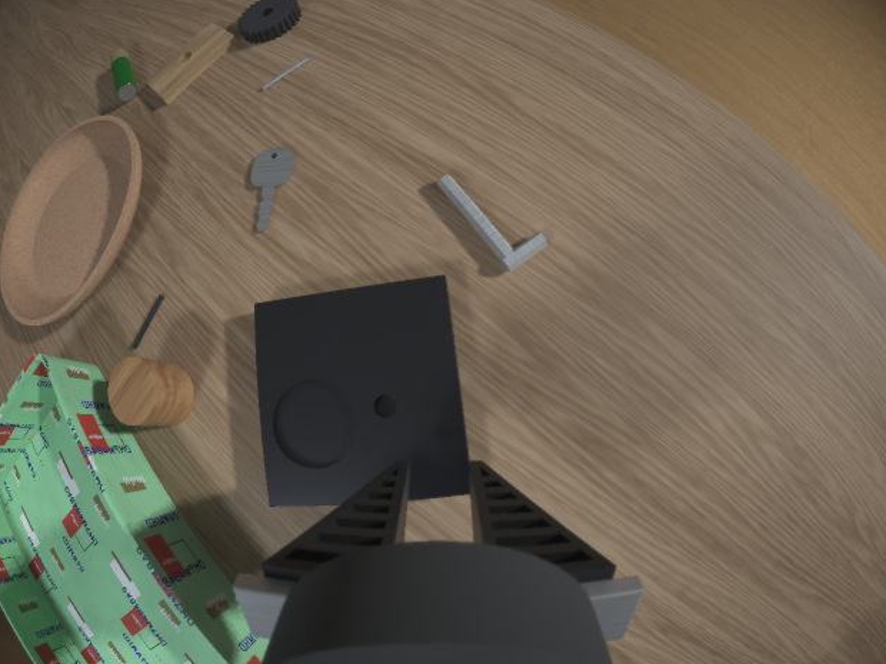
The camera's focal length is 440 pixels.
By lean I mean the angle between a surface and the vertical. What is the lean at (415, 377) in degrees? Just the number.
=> 90
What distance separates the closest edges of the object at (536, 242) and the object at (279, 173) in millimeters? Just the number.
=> 85
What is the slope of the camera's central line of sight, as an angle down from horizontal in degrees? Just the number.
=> 79
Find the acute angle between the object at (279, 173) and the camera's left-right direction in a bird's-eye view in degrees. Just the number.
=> 88
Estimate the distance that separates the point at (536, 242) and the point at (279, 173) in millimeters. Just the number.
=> 147
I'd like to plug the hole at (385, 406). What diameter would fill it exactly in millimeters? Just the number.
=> 10
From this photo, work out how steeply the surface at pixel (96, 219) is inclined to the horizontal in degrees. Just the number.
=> 0
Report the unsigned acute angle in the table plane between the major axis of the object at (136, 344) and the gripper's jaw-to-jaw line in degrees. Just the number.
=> 59
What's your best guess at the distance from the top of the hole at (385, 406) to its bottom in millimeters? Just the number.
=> 8
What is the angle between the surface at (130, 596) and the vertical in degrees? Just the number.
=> 90
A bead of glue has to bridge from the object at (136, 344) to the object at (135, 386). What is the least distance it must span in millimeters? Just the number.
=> 21
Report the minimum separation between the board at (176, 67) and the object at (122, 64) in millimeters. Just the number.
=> 10
